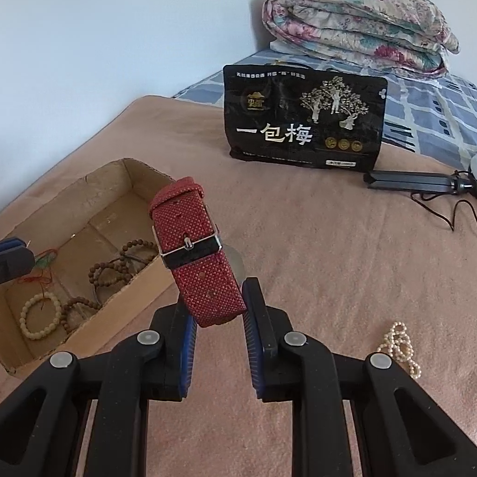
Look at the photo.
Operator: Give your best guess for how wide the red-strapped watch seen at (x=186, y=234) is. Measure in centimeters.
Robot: About 1.9 centimeters
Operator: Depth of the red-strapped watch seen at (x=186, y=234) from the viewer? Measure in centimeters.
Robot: About 9.0 centimeters
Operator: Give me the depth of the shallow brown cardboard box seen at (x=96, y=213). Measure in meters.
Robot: About 0.369 meters
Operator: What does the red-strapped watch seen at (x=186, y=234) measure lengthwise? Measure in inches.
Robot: About 2.0 inches
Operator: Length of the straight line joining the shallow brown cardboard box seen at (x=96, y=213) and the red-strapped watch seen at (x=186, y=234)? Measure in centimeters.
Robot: About 31.9 centimeters
